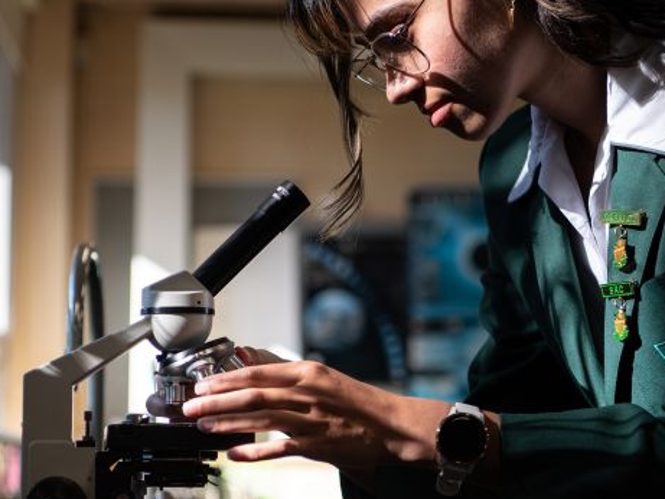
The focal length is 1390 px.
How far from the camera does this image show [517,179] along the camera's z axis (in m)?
1.51

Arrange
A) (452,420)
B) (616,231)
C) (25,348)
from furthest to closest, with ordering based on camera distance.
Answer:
1. (25,348)
2. (616,231)
3. (452,420)

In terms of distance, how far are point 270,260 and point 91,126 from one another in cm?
108

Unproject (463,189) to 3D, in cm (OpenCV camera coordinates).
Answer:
(62, -28, 661)

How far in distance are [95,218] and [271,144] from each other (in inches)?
35.7

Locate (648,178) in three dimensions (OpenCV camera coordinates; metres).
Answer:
(0.28, -0.06, 1.23)

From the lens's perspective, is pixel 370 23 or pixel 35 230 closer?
pixel 370 23

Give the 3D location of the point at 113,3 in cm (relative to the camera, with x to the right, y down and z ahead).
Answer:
(-105, -118, 673)

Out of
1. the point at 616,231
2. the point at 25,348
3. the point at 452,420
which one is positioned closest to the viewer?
the point at 452,420

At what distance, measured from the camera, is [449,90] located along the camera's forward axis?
1.30 m

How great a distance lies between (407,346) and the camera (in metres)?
6.44

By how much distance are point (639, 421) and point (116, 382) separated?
556 cm

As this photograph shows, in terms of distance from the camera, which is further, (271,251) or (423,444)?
(271,251)

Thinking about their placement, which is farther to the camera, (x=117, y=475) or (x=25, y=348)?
(x=25, y=348)

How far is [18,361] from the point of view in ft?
20.9

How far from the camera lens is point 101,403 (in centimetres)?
196

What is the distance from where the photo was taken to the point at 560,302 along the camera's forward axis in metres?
1.40

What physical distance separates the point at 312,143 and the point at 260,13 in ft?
2.23

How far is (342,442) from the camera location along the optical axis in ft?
3.37

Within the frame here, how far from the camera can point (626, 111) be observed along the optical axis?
1267 mm

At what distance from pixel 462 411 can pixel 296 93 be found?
19.1ft

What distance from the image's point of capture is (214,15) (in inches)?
266

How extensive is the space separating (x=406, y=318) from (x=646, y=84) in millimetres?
5228
